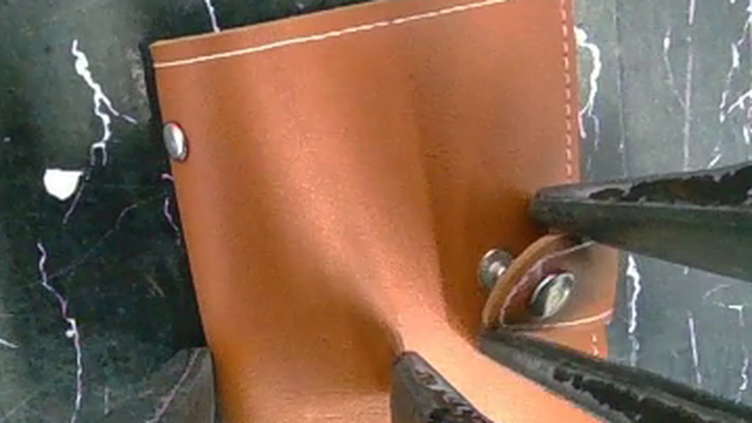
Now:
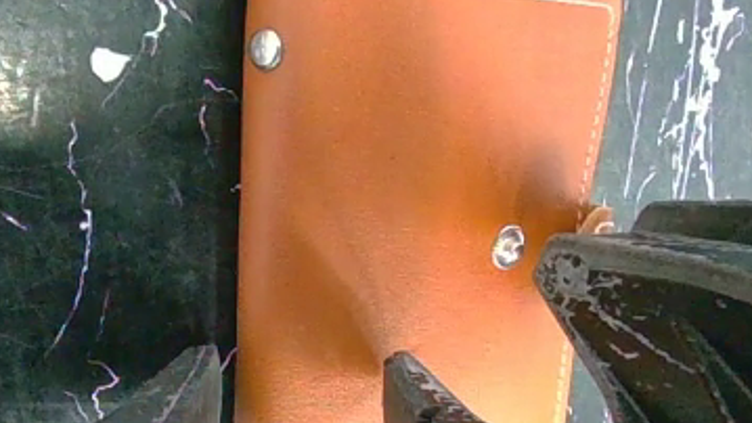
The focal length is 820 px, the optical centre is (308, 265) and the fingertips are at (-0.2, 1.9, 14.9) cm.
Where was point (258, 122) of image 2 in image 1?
[192, 212]
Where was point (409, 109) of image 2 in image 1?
[346, 163]
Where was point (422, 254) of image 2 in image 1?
[398, 305]
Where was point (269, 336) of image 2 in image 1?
[259, 407]
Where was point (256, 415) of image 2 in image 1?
out of view
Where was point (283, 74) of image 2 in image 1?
[200, 161]
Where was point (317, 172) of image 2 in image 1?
[266, 247]
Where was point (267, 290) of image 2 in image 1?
[252, 372]
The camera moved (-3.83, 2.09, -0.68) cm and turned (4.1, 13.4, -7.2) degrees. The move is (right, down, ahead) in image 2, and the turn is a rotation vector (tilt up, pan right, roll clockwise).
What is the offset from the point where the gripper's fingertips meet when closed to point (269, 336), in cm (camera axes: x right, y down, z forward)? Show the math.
Same point in image 1: (259, 407)
Lens distortion: small
With the camera's turn undone = (259, 407) rotated by (-4.1, -13.4, 7.2) degrees = (35, 456)
Disparity in x = 35 − 269 = -234 px
Pixels from centre = 35 − 308 = -273 px
Depth = (focal length × move right − pixels from centre × move ahead) / disparity = (820 × (-3.83) − (-273) × (-0.68)) / (-234) = (-3140.6 − 185.64) / (-234) = -3326.24 / (-234) = 14.2 cm
Right of the camera = (x − centre x) × depth / focal length = (269 − 308) × 14.2 / 820 = -0.7 cm
Down from the camera = (y − centre y) × depth / focal length = (336 − 265) × 14.2 / 820 = 1.2 cm
Offset = (right, down, depth) − fingertips = (-0.7, 1.2, 14.2) − (-0.2, 1.9, 14.9) = (-0.5, -0.7, -0.7) cm
Is that point where the fingertips would close? yes
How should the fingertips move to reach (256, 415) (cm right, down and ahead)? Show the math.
Same point in image 1: out of view, so can't triangulate
Depth ≈ 15.0 cm
Right of the camera = (x − centre x) × depth / focal length = (256 − 308) × 15.0 / 820 = -1.0 cm
Down from the camera = (y − centre y) × depth / focal length = (415 − 265) × 15.0 / 820 = 2.7 cm
Offset = (right, down, depth) − fingertips = (-1.0, 2.7, 15.0) − (-0.2, 1.9, 14.9) = (-0.8, 0.8, 0.1) cm
Is that point where the fingertips would close? yes
